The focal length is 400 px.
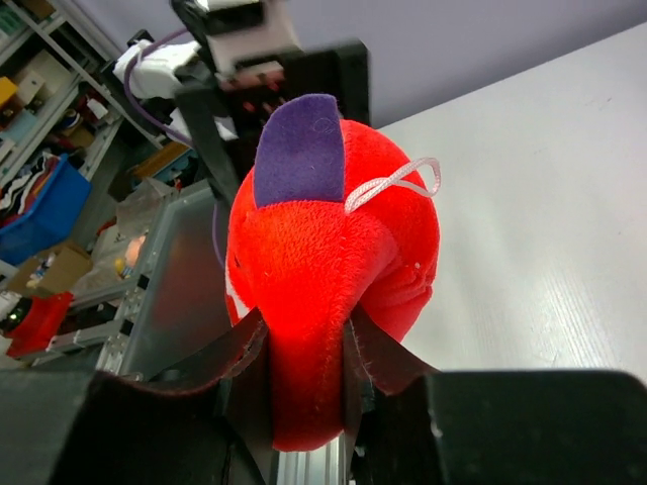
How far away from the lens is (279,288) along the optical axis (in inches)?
4.34

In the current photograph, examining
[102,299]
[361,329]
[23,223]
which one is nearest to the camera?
[361,329]

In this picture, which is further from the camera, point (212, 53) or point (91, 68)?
point (91, 68)

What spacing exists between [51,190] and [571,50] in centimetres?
187.7

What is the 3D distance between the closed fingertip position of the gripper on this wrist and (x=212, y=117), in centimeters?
18.0

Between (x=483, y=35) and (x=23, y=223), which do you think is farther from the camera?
(x=23, y=223)

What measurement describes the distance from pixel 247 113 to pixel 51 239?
5.812 feet

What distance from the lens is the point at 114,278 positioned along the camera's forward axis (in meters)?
1.277

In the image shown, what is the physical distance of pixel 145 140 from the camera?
2672mm

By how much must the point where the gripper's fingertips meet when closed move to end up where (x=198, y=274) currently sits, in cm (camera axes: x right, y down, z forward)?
(-26.8, 4.3, 71.0)

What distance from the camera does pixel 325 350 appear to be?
87 millimetres

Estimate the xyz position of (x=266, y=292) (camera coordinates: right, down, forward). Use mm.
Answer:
(-17, 13, 112)

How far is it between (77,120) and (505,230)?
2.481 meters

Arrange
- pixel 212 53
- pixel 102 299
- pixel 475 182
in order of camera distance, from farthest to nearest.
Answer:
pixel 102 299 → pixel 475 182 → pixel 212 53

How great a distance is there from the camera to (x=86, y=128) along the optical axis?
7.722 feet

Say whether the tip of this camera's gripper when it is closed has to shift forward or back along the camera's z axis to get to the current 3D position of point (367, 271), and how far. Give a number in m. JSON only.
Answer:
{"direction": "back", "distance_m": 0.033}

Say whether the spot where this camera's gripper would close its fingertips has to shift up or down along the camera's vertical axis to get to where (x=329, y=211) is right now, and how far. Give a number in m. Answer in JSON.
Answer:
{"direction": "up", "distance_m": 0.029}

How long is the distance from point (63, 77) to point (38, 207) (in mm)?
1143

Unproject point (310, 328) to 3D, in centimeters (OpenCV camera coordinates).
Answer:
(-0.4, 2.2, 10.5)

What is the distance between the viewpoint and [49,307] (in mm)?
964

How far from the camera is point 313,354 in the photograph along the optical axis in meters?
0.086

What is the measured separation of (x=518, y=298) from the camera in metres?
0.500

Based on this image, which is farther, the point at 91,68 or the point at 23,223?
the point at 91,68

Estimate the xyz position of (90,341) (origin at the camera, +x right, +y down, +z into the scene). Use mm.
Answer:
(-514, 209, 865)

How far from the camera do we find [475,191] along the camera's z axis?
2.046 feet

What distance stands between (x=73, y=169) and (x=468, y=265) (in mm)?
1859

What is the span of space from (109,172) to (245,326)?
2930mm
